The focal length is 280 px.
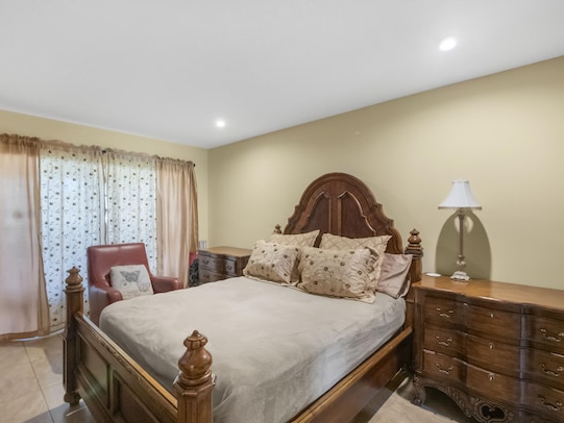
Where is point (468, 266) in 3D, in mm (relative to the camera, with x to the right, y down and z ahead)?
(1550, 461, 2418)

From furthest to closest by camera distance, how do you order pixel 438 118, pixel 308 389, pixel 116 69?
pixel 438 118 > pixel 116 69 > pixel 308 389

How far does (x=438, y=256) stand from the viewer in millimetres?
2566

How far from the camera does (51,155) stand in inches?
124

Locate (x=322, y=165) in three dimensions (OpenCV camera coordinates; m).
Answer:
(0.46, -0.53, 3.34)

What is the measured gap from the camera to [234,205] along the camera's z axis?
4.33 m

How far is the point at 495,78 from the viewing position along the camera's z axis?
92.0 inches

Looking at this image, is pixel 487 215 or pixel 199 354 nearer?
pixel 199 354

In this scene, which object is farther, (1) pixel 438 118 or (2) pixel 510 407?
(1) pixel 438 118

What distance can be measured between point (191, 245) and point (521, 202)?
13.0ft

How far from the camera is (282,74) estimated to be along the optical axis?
2.31 metres

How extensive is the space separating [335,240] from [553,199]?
1.62m

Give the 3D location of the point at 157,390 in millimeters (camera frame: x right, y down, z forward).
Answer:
(-517, 743, 1137)

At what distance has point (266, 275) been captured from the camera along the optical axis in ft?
8.96

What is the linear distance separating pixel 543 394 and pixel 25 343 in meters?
4.35

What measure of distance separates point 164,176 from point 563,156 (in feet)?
13.7

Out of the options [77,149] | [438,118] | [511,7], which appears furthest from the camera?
[77,149]

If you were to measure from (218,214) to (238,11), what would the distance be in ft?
10.8

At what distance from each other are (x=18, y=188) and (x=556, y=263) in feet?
15.9

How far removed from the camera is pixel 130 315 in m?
1.80

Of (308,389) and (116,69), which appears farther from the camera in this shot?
(116,69)

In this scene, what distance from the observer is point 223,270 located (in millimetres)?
3662

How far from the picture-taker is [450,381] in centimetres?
195
